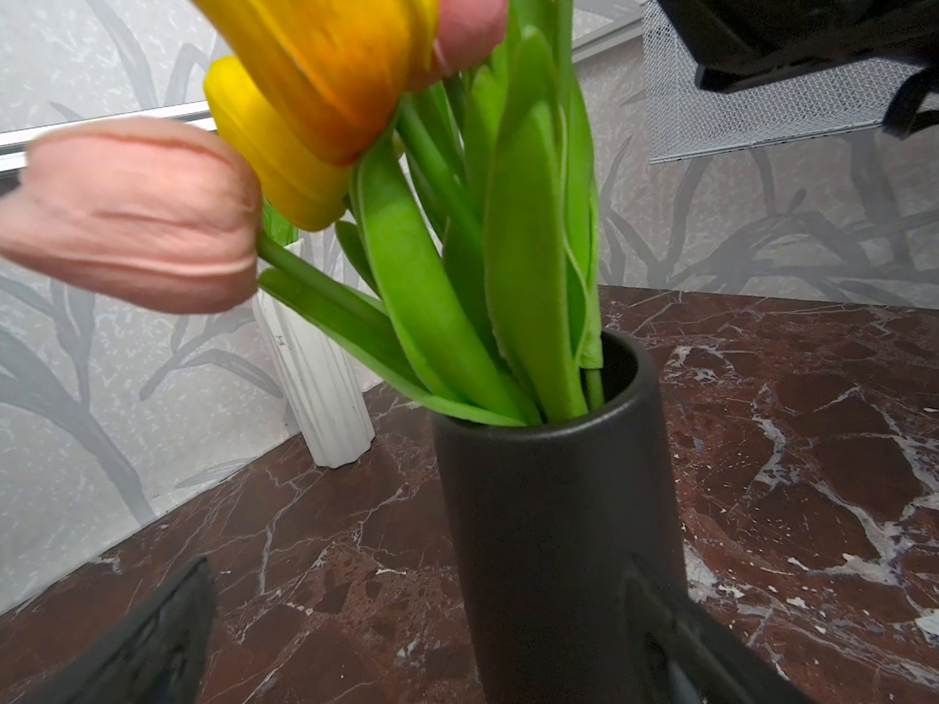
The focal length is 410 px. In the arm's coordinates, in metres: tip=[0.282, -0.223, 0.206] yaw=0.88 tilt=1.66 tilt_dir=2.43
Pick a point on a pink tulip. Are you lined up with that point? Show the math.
Pink tulip: pixel (132, 213)
Where the gripper would land if lowered vertically: below the picture
Offset right in the picture ≈ -0.029 m
Offset up in the picture ≈ 0.008 m
Picture right, in the arm's axes = (cos(yaw), sin(yaw)) = (cos(0.88), sin(0.88)) = (0.637, 0.771)
Picture up, in the arm's axes = (-sin(yaw), cos(yaw)) = (-0.771, 0.637)
Move = offset right × picture right + offset up × picture up = -0.029 × (0.637, 0.771) + 0.008 × (-0.771, 0.637) = (-0.025, -0.017) m
Goal = tip + move = (0.282, -0.223) + (-0.025, -0.017) = (0.257, -0.240) m
Length of the move = √((-0.025)² + (-0.017)²) = 0.030 m
Lined up (within 0.02 m)? 0.030 ≥ 0.02, so no
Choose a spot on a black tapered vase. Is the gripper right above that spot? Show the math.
Black tapered vase: pixel (558, 496)
Where the gripper would land if lowered vertically: below the picture
Offset right in the picture ≈ 0.039 m
Offset up in the picture ≈ 0.018 m
Picture right, in the arm's axes = (cos(yaw), sin(yaw)) = (cos(0.88), sin(0.88)) = (0.637, 0.771)
Picture up, in the arm's axes = (-sin(yaw), cos(yaw)) = (-0.771, 0.637)
Move = offset right × picture right + offset up × picture up = 0.039 × (0.637, 0.771) + 0.018 × (-0.771, 0.637) = (0.011, 0.042) m
Goal = tip + move = (0.282, -0.223) + (0.011, 0.042) = (0.293, -0.181) m
Length of the move = √(0.011² + 0.042²) = 0.043 m
Lined up (within 0.02 m)? 0.043 ≥ 0.02, so no
